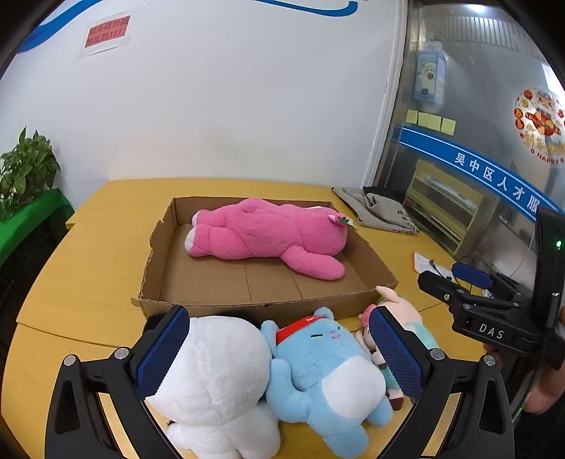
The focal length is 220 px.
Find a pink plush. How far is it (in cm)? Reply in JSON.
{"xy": [307, 238], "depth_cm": 46.9}
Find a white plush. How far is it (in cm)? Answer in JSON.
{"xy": [210, 391], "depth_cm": 15.9}
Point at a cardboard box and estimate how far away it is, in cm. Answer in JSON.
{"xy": [210, 286], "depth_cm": 39.5}
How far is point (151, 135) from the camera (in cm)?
70.5
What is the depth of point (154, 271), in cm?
33.3
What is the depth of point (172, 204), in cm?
47.1
